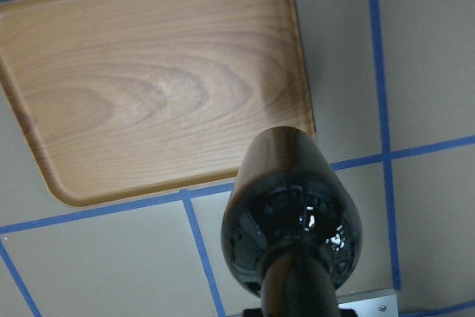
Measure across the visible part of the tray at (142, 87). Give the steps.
Actual size: about 31.2 cm
Opposite edges: (12, 108), (302, 56)
Apparent size = sqrt((302 - 12)^2 + (108 - 56)^2) = 295 px
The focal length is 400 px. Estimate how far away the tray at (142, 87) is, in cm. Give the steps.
Depth = focal length * actual size / apparent size = 400 * 31.2 / 295 = 42.3 cm
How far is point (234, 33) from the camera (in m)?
0.404
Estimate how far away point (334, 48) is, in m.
0.415
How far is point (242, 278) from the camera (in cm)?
19.9
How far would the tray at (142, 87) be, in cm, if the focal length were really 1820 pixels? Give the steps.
Depth = focal length * actual size / apparent size = 1820 * 31.2 / 295 = 192.5 cm
